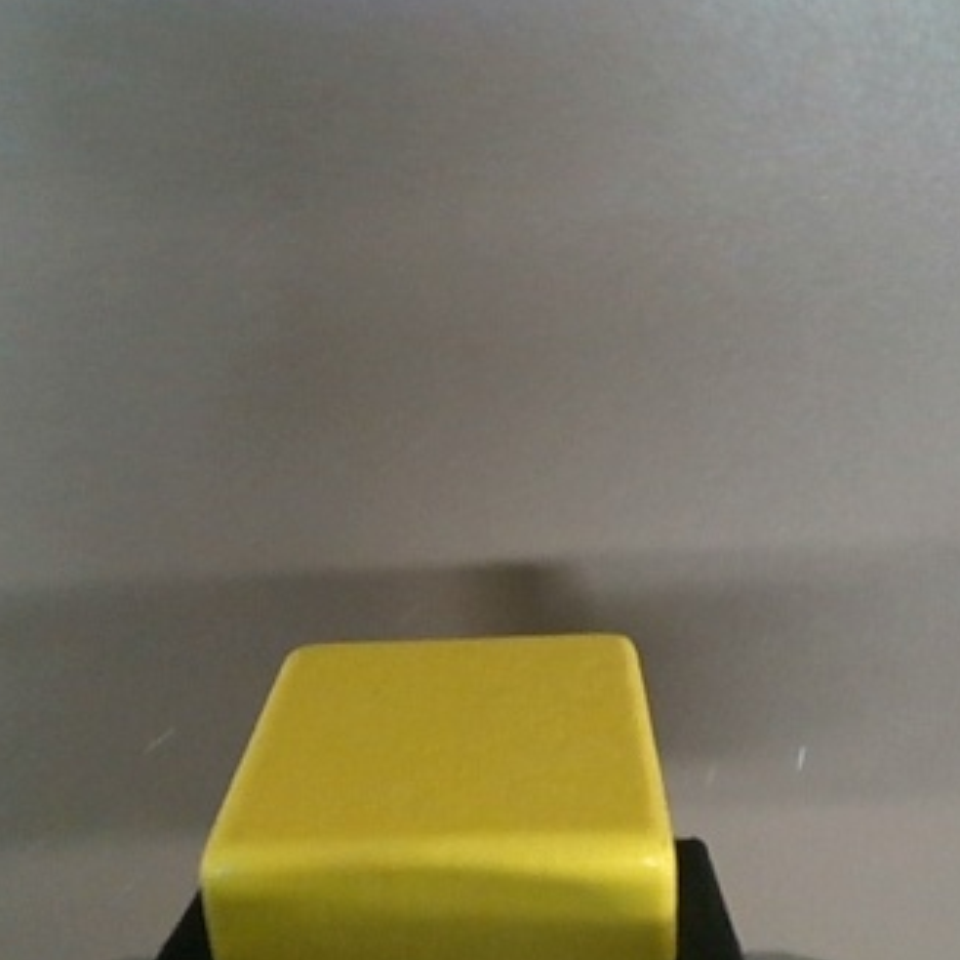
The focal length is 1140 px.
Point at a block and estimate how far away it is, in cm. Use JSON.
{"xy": [437, 864], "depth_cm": 11.3}
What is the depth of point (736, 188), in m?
0.162
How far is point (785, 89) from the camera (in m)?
0.157
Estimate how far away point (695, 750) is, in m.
0.197
